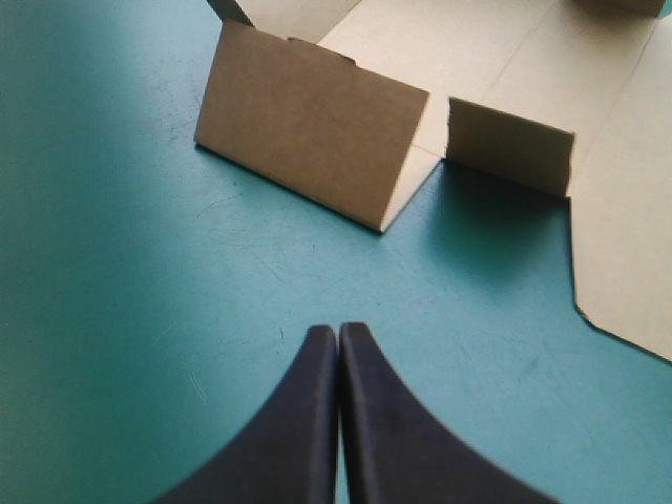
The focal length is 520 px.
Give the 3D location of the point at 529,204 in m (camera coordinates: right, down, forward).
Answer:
(0.150, -0.017, 0.395)

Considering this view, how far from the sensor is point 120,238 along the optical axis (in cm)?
35.7

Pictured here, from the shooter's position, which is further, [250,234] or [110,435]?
[250,234]

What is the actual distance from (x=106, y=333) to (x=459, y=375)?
8.07 inches

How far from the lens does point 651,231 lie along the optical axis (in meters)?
0.376

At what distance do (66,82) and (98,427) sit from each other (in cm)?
34.9

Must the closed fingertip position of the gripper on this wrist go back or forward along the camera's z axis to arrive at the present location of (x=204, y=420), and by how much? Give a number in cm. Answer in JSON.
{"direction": "forward", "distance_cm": 15.2}

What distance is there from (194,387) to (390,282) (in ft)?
0.442

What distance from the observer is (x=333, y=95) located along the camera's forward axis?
372 mm

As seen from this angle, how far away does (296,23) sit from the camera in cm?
46.4

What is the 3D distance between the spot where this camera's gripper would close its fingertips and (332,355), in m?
0.022

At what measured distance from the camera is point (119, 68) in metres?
0.511

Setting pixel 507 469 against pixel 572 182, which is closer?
pixel 507 469

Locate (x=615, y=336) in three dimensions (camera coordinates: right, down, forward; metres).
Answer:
(0.171, 0.066, 0.315)

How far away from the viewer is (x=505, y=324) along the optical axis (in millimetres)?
318

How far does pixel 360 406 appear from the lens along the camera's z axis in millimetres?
82

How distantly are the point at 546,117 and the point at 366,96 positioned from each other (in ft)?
0.638

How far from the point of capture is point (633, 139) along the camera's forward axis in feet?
1.491

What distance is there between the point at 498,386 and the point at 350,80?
0.222m

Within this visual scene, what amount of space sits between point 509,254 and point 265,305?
17.0cm

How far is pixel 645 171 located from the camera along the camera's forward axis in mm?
424

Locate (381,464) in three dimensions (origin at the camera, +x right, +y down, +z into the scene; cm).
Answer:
(0.6, 3.0, 6.6)

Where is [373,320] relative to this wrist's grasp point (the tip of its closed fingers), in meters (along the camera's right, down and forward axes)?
(0.024, 0.026, 0.197)

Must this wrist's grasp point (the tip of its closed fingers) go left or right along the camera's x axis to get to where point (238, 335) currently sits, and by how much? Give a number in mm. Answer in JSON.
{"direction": "left", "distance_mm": 56}
